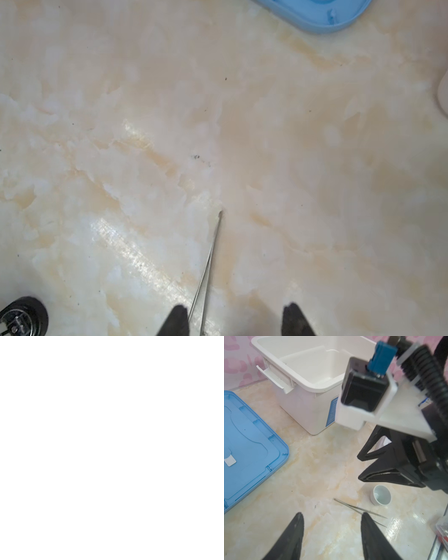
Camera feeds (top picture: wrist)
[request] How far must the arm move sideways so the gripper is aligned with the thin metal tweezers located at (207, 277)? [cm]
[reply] left by 1.9 centimeters
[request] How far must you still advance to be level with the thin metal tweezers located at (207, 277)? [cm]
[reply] 10.1 centimeters
